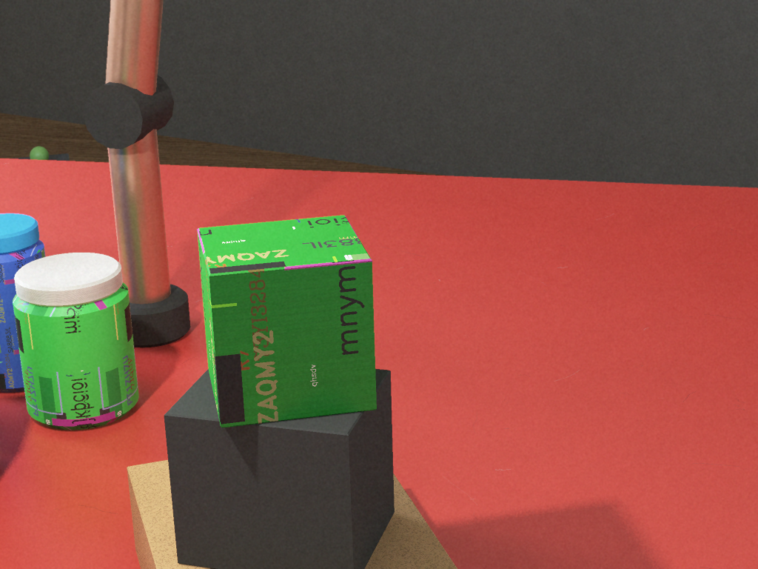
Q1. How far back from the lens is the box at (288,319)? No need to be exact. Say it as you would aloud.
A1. Twenty-five inches

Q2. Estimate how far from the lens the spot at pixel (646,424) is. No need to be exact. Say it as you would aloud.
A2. Thirty-eight inches

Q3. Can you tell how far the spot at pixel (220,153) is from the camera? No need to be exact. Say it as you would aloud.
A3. One hundred ninety-eight inches

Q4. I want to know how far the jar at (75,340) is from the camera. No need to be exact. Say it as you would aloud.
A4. Thirty-eight inches

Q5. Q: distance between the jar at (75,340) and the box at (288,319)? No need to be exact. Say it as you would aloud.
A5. Fourteen inches

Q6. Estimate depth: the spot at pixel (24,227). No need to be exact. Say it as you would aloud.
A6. Forty inches

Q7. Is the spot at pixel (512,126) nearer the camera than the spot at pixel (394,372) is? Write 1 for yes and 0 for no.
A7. 0

